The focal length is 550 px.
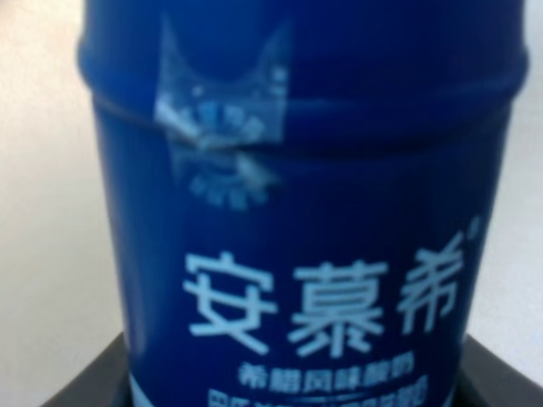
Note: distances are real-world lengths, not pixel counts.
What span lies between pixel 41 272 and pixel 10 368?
0.215 ft

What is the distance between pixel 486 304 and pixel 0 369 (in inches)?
12.31

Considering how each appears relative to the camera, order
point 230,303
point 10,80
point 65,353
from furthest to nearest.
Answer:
point 10,80 > point 65,353 > point 230,303

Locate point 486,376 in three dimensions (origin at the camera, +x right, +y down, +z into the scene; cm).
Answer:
(3.0, 2.4, 7.8)

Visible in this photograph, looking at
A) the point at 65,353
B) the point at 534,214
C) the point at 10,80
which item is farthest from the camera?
the point at 10,80

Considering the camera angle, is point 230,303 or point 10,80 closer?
point 230,303

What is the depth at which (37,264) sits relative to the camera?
1.217ft

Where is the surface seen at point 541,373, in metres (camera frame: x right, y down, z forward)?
(0.155, 0.097, 0.316)

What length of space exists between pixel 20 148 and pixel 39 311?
11.4 cm

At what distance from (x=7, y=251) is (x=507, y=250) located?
0.323 metres

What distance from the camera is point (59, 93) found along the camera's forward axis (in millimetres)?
386

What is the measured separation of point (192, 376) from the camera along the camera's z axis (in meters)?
0.070

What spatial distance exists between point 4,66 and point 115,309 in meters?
0.193

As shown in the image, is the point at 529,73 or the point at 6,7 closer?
the point at 529,73

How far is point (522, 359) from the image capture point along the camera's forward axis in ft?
1.045

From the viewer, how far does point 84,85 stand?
0.383m

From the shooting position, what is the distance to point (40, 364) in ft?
1.185

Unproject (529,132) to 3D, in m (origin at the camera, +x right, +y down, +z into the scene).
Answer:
(0.157, -0.043, 0.335)

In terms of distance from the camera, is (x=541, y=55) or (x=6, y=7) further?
(x=6, y=7)

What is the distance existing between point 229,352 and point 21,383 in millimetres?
350

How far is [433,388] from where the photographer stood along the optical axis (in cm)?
7.7

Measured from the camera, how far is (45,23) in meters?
0.395

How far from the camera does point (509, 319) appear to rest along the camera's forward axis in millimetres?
322
